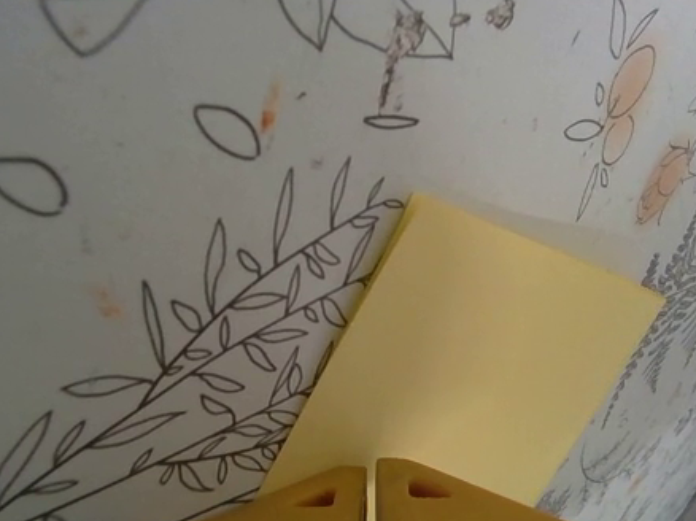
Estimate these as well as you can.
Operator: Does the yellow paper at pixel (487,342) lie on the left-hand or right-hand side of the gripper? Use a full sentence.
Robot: Relative to the end effector, the yellow paper falls on the right.
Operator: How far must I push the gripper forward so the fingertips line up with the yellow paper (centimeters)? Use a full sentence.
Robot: Depth-wise, along the approach, the yellow paper lies in front of the fingers by 1.2 cm.
